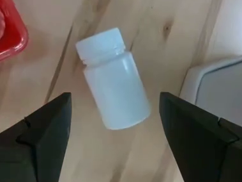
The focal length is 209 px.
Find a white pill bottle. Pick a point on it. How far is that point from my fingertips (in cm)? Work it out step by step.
Where the fingertips would meet: at (121, 103), depth ≈ 10.9 cm
White pill bottle: at (113, 88), depth ≈ 14.7 cm
Ahead = object depth − fingertip depth = 14.7 − 10.9 = 3.8 cm
Right of the fingertips ≈ -0.1 cm
Down from the fingertips ≈ -0.4 cm
Straight-line distance = √(ahead² + right² + down²) = √(3.8² + (-0.1)² + (-0.4)²) = 3.8 cm
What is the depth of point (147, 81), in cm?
19.3
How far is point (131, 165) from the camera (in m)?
0.191
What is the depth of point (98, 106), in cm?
16.0
